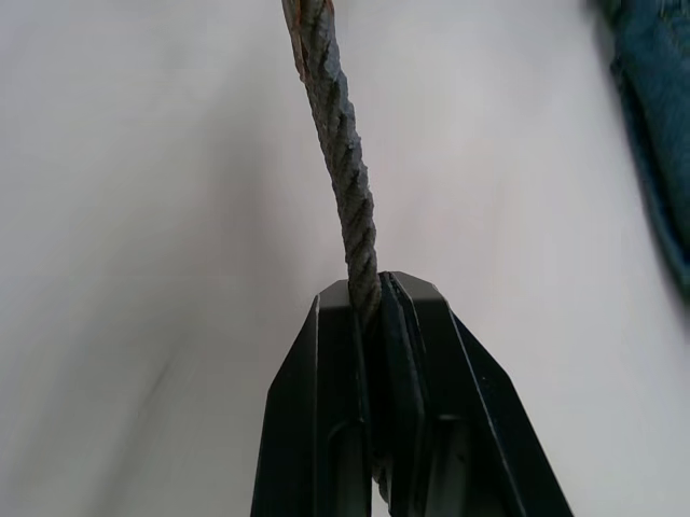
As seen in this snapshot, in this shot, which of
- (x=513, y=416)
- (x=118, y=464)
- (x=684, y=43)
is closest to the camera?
(x=513, y=416)

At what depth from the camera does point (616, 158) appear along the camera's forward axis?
0.599 feet

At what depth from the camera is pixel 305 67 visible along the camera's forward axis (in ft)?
0.237

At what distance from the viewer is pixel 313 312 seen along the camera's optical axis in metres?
0.073

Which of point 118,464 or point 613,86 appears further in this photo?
point 613,86

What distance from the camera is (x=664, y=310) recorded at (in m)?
0.168

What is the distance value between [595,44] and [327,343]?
0.211 meters

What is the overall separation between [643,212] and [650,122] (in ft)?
0.149

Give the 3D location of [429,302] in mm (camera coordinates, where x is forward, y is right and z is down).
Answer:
(71, 14, 9)

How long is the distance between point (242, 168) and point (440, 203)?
0.079 meters

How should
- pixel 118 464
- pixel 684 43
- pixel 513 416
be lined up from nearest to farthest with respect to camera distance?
1. pixel 513 416
2. pixel 118 464
3. pixel 684 43

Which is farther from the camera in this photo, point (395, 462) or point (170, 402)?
point (170, 402)

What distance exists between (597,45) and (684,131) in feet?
0.184

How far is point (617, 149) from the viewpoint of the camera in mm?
184

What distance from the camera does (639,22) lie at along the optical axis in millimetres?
190

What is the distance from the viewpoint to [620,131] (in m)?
0.186

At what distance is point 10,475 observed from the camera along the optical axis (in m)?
0.128

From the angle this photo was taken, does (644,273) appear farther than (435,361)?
Yes

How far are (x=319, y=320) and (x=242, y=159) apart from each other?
0.107 m

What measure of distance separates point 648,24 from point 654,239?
0.101 metres

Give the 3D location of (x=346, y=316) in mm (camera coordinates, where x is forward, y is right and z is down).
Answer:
(71, 0, 11)

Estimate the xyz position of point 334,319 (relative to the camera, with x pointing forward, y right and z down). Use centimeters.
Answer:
(7.1, -0.2, 1.2)

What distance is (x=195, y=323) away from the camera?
0.476 ft
